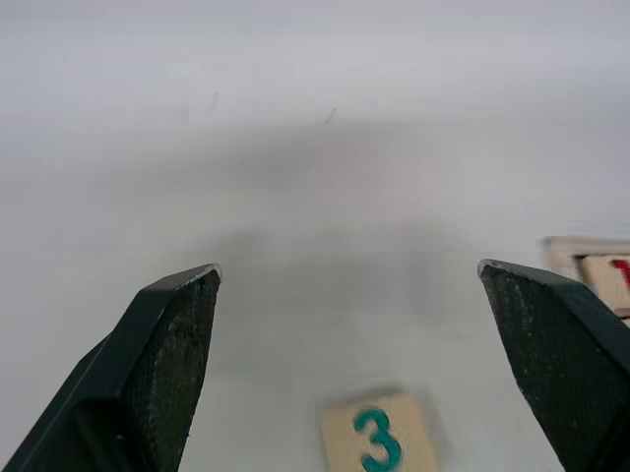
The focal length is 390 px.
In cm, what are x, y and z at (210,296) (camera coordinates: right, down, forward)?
(-2.6, 1.5, 9.6)

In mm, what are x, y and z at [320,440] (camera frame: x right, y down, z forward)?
(2, 70, 131)

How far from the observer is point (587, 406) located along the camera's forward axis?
0.209ft

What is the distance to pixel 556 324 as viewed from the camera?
0.071 m

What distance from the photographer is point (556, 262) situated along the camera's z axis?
17.2 cm

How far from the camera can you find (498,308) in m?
0.093

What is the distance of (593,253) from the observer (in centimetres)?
17.5

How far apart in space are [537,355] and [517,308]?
0.011m

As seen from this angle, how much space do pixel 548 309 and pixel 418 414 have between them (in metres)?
0.080

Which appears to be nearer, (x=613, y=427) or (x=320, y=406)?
(x=613, y=427)

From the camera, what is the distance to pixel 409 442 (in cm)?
13.2

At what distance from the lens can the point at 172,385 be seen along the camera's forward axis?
6.9 cm

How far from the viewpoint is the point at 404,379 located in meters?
0.140

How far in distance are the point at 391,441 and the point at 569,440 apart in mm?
76

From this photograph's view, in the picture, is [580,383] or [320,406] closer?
[580,383]

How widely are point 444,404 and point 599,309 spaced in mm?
81

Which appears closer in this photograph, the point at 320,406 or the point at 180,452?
the point at 180,452

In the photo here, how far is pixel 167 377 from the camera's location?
6.8 cm

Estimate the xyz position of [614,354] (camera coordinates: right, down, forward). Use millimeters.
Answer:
(46, 18, 59)
